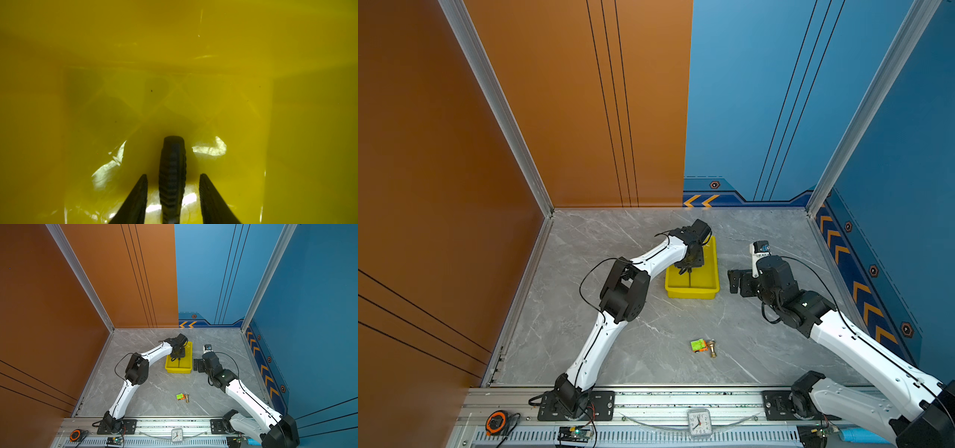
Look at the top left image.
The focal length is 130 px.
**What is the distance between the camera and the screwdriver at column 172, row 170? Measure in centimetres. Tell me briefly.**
Estimated at 8.0 centimetres.

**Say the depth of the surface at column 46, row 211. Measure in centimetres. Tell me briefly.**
The depth is 7.4 centimetres.

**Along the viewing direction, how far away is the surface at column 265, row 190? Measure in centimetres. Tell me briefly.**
About 11.0 centimetres.

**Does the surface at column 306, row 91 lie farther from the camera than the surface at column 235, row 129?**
no

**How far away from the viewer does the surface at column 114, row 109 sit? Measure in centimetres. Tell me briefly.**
Somewhere near 8.9 centimetres.

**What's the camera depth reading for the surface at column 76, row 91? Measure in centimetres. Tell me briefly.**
8.4 centimetres or so.

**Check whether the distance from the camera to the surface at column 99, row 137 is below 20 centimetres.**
yes

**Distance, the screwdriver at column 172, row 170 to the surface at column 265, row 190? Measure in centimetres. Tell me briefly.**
I'd say 9.1 centimetres.

